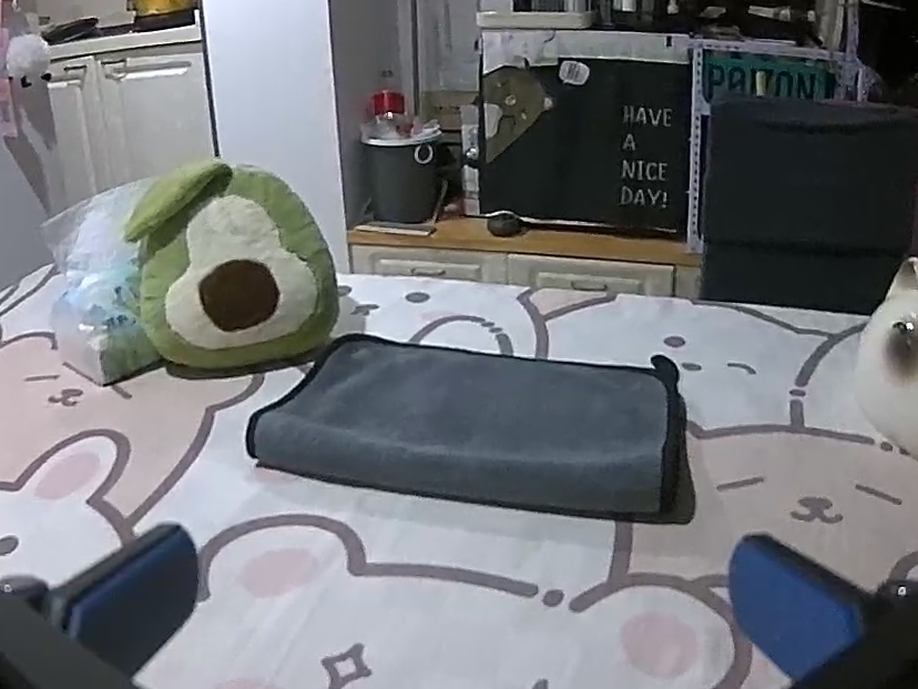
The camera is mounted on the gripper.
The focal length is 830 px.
The avocado plush would fall on which page of a book spread, right or left, if the image is printed as-is?
Answer: left
Between the avocado plush and the image centre, which has the larger pixel x-coordinate, the centre or the object?
Answer: the centre
Where would the plastic tissue pack land, top or bottom, once the image is given a quarter-turn clockwise?
Answer: top
